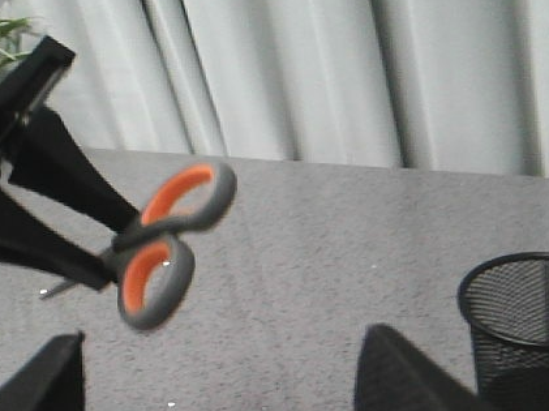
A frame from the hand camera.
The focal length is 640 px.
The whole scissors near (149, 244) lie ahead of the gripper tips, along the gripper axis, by 192 mm.
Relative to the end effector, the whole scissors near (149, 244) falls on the left.
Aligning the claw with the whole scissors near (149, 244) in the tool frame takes 36 mm left and 61 mm down.
